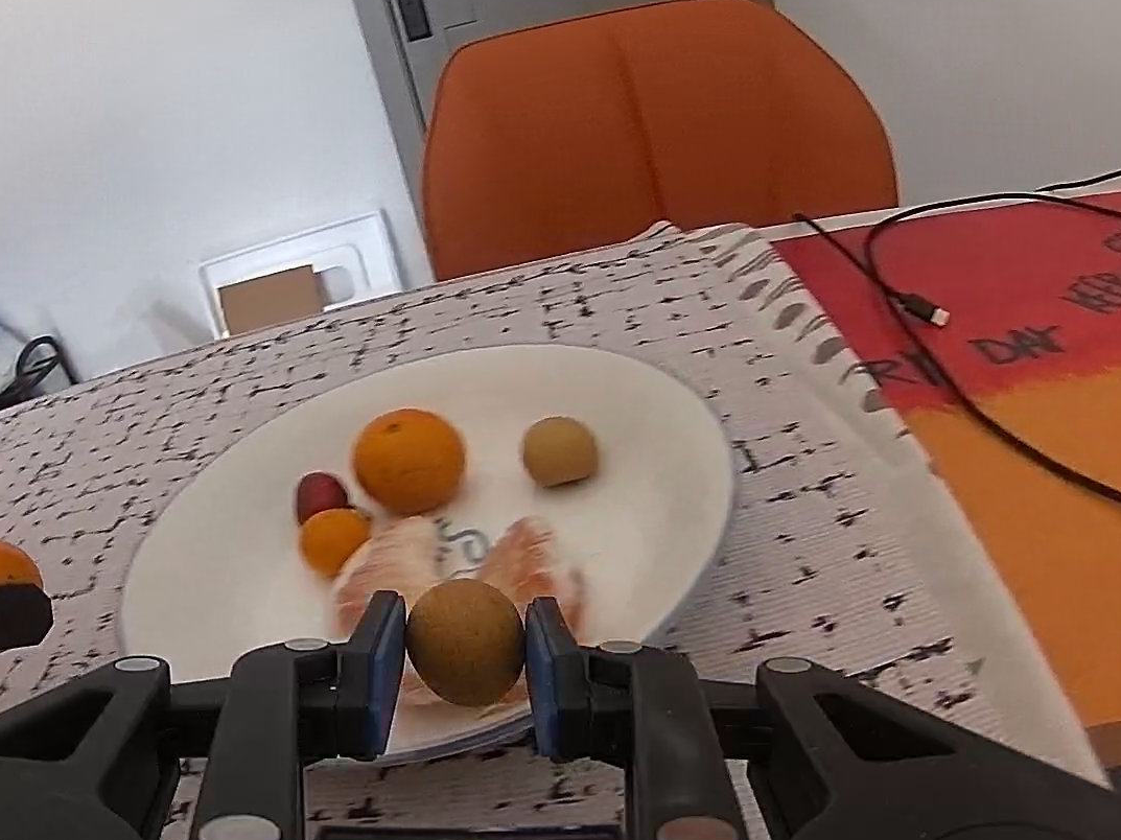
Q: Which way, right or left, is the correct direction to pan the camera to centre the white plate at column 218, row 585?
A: Left
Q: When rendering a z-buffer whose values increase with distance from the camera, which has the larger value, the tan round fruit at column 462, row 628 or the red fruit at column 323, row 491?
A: The red fruit
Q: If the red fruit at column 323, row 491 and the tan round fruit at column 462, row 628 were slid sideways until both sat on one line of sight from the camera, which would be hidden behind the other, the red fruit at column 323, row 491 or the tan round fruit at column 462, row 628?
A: The red fruit
